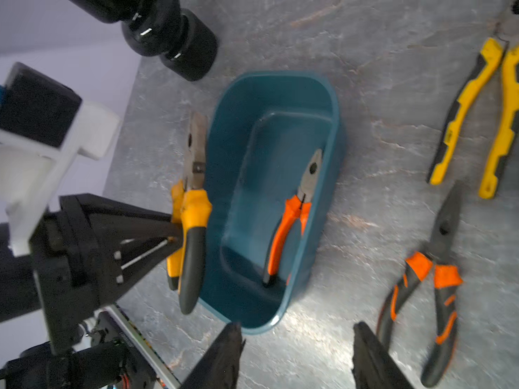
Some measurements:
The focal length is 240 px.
From the camera's point of view, which way should the gripper move to get away from the yellow-handled pliers @ 192,207, right or left?
Answer: right
If the image were spun a whole turn in its own plane, would the yellow-handled pliers @ 192,207 lie to the left or right of the orange-handled pliers @ 297,206?
Answer: left
